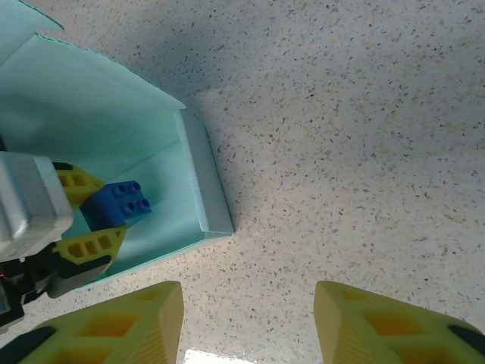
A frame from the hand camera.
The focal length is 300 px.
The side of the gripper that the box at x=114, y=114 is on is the left.
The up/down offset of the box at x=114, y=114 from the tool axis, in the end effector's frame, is twenty-four millimetres up.
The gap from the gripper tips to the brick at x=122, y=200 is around one hundred seventy-seven millimetres.
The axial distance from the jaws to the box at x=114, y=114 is one hundred forty-five millimetres.
